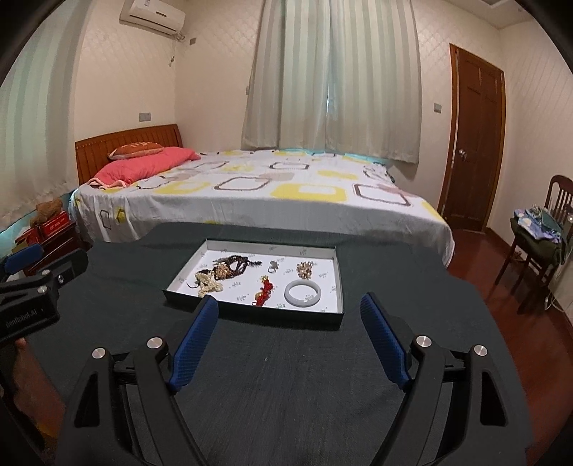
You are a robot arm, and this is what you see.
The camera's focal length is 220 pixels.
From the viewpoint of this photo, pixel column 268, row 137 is 1.90 metres away.
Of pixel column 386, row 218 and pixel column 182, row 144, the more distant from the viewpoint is pixel column 182, row 144.
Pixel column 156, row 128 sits 1.70 metres from the camera.
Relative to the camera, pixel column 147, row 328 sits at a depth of 0.31 metres.
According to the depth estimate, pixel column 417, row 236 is 0.63 metres from the camera.
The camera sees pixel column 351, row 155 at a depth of 1.81 metres.
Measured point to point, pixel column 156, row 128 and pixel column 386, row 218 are 2.21 metres apart.
